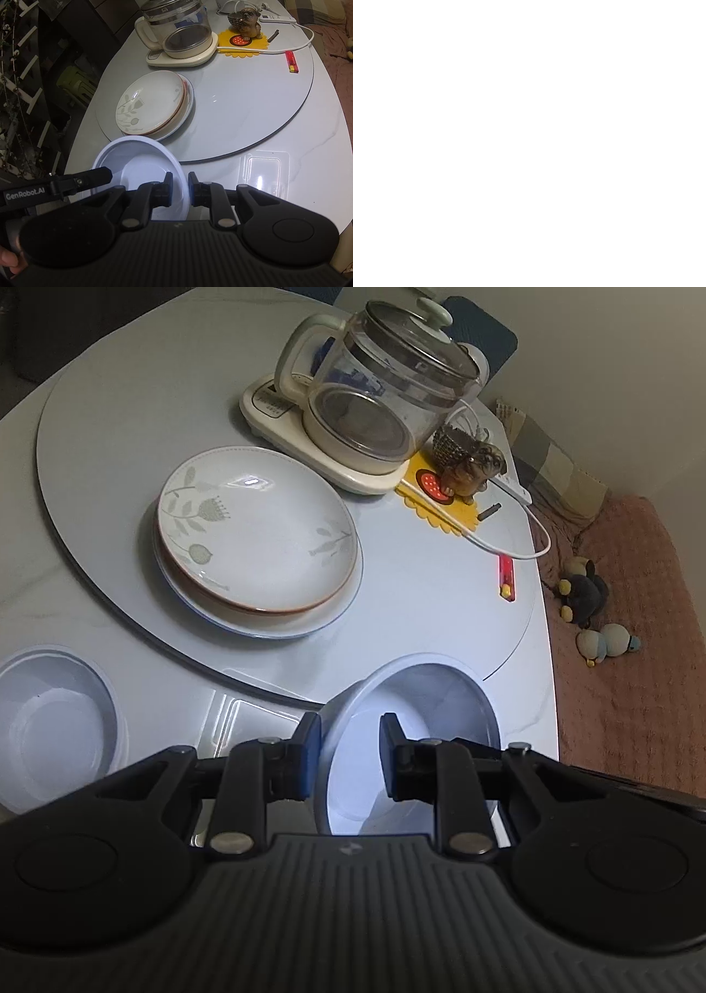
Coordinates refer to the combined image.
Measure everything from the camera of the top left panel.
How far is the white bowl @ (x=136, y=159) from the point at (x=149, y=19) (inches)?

Around 14 inches.

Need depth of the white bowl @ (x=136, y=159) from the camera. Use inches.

Around 7 inches.

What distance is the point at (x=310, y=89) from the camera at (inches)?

Around 12 inches.

